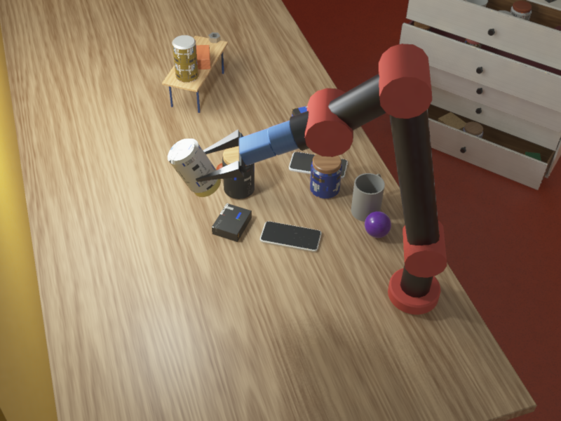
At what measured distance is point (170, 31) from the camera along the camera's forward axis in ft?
8.251

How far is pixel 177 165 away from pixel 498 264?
1919mm

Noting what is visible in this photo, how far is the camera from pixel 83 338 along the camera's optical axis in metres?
1.669

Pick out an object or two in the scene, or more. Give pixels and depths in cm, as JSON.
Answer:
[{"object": "can", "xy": [185, 59], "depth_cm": 208.9}, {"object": "jar", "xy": [193, 167], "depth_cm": 147.8}]

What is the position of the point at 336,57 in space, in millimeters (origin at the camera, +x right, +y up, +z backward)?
(301, 815, -3991)

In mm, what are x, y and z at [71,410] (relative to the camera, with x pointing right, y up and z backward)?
(-432, -413, -1548)

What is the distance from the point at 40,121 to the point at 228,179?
2.127 feet

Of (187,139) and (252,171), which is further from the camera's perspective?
(252,171)

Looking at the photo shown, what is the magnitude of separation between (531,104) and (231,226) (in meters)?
1.740

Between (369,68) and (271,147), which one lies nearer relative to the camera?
(271,147)

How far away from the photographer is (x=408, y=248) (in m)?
1.611

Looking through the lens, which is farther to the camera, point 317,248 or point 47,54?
point 47,54

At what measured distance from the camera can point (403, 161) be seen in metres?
1.427

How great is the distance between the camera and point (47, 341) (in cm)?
166.3

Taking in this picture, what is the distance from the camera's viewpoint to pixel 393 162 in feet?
11.256

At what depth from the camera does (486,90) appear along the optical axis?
3155mm

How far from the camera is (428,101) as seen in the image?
51.03 inches

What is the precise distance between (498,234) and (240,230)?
1.624 meters
